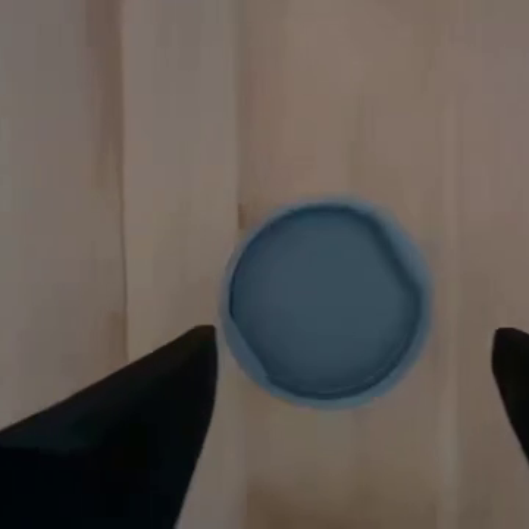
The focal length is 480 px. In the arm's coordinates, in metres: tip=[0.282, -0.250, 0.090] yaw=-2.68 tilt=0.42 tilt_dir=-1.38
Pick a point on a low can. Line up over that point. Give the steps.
Low can: pixel (325, 300)
Spot straight below the gripper: (334, 334)
Offset right in the picture: about -0.002 m
Offset up in the picture: about 0.011 m
Picture right, in the arm's axes = (cos(yaw), sin(yaw)) = (cos(-2.68), sin(-2.68)) = (-0.895, -0.445)
Picture up, in the arm's axes = (-sin(yaw), cos(yaw)) = (0.445, -0.895)
Move = offset right * picture right + offset up * picture up = -0.002 * (-0.895, -0.445) + 0.011 * (0.445, -0.895) = (0.007, -0.009) m
New position = tip + move = (0.282, -0.250) + (0.007, -0.009) = (0.289, -0.259) m
Length of the move = sqrt(0.007^2 + (-0.009)^2) = 0.011 m
Lined up before moving (within 0.02 m)? 0.011 < 0.02, so yes
